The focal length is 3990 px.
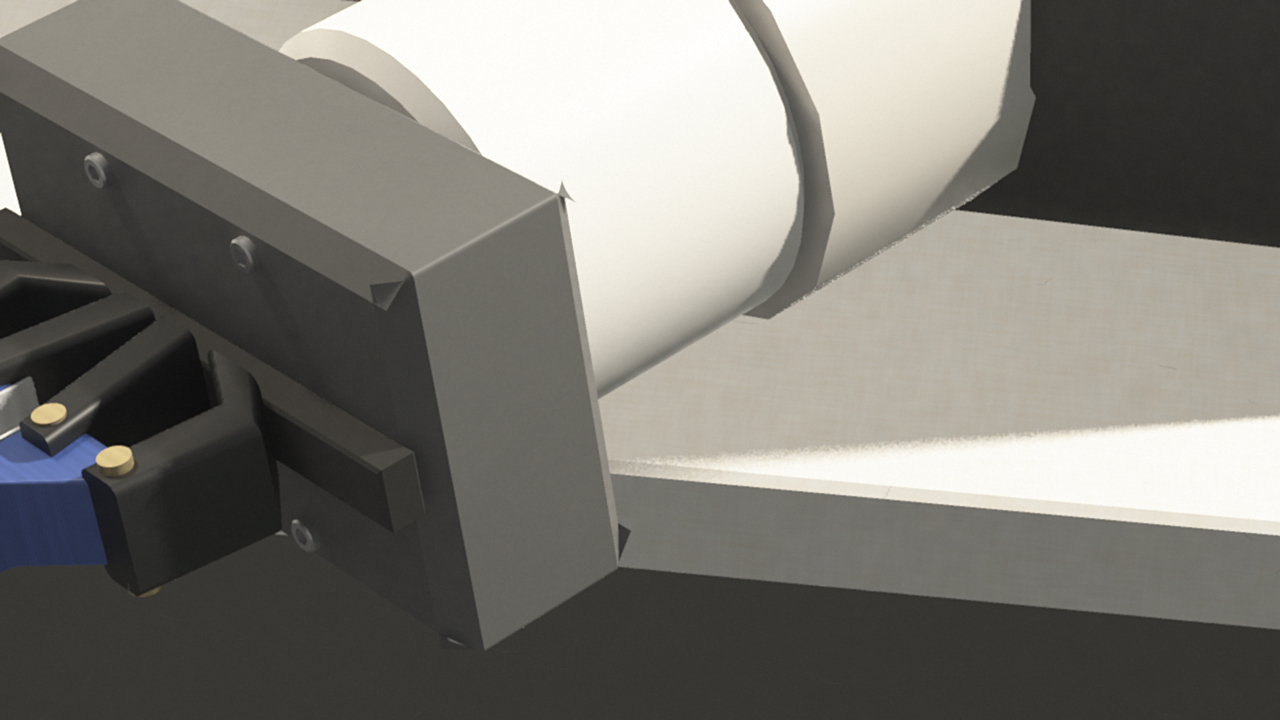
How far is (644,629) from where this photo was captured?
1.938 m

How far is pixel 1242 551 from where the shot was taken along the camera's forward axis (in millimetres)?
816

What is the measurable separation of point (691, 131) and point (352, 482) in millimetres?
72

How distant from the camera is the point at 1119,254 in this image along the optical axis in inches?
34.69

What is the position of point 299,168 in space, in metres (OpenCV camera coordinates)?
(-0.044, -0.025, 0.514)

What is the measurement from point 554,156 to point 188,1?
0.441m

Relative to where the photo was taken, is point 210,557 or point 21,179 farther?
point 21,179

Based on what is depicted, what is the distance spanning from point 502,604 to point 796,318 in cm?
34.8

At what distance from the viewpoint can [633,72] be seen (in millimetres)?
538

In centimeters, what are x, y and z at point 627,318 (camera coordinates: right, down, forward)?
(-0.2, -0.6, 54.1)

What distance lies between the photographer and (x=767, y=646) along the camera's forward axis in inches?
75.98

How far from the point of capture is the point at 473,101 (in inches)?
20.77

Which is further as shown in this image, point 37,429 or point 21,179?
point 21,179

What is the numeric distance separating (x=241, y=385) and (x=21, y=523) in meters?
0.033

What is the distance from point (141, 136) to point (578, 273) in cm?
6.1

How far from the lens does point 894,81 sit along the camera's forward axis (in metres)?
0.555

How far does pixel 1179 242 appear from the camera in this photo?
0.885 metres

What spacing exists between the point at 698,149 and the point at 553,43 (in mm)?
24

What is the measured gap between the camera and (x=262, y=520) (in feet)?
1.673

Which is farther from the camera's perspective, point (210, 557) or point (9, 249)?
point (9, 249)

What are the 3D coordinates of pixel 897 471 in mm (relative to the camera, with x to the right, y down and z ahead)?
(53, 23, 823)
